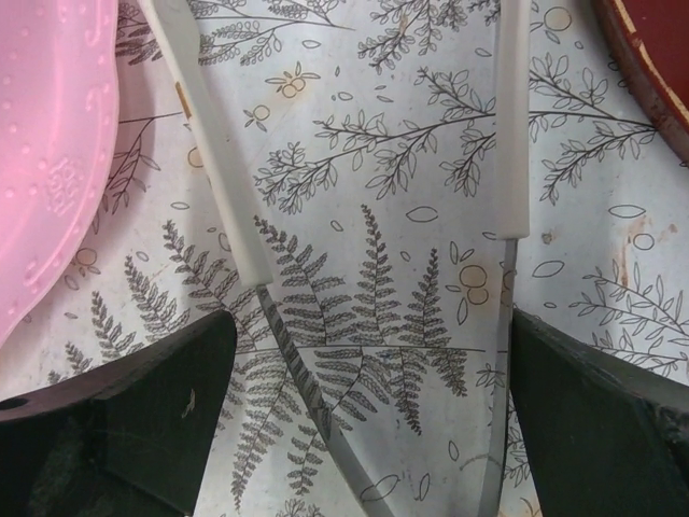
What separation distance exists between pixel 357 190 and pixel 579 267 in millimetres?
78

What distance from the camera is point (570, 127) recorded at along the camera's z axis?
6.00 inches

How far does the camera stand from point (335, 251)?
161 mm

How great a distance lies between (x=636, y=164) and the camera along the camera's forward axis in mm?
148

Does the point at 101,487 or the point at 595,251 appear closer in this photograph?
the point at 101,487

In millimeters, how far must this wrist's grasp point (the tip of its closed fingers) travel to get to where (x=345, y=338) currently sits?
13

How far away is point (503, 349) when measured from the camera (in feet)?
0.491

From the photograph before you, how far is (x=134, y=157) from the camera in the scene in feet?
0.577

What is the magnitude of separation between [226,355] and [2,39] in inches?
6.01

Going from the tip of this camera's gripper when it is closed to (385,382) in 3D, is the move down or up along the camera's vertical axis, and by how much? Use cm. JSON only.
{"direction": "down", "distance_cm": 2.1}

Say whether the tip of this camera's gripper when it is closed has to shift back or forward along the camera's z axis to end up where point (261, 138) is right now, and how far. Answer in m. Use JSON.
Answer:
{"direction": "forward", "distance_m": 0.020}

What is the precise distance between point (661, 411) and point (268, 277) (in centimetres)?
12.2

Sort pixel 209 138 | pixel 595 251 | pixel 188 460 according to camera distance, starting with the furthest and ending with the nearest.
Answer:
pixel 209 138 → pixel 595 251 → pixel 188 460

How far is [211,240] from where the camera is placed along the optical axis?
6.63 inches

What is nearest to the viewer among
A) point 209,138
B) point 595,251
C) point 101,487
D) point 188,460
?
point 101,487

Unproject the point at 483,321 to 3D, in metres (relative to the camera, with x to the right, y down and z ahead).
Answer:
(0.046, 0.021, 0.151)

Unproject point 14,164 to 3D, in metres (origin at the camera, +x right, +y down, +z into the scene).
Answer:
(-0.122, -0.035, 0.179)

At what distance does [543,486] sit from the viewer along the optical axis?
0.369 feet

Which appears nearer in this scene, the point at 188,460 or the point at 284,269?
the point at 188,460

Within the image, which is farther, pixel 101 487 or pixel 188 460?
pixel 188 460

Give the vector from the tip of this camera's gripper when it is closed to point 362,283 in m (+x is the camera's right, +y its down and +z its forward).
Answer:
(-0.001, -0.011, 0.010)

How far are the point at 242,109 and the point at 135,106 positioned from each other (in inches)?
1.65

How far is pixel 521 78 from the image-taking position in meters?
0.156

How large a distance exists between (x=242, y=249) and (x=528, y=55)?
11.9cm

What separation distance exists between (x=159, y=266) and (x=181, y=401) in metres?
0.072

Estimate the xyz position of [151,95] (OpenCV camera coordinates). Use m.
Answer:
(-0.072, -0.061, 0.177)

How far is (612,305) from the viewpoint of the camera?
145mm
